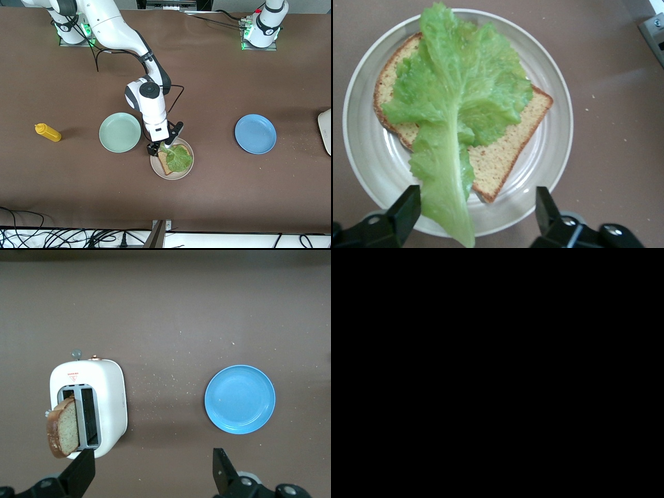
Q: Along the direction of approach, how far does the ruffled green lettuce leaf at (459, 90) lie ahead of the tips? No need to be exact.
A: 1 cm
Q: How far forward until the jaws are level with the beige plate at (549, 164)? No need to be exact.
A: 5 cm
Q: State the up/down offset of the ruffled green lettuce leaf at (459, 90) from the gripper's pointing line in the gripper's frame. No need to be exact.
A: 8 cm up
